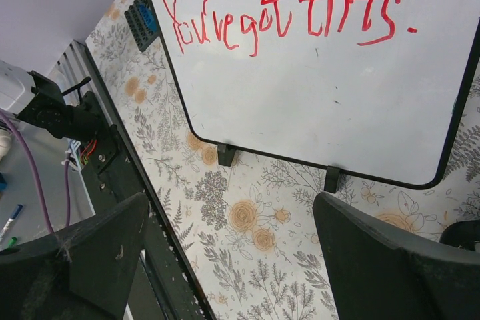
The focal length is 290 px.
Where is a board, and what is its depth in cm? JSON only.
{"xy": [324, 83], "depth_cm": 25.8}
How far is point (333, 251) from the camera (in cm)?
12.0
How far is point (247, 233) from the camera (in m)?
0.376
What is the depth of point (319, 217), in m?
0.140
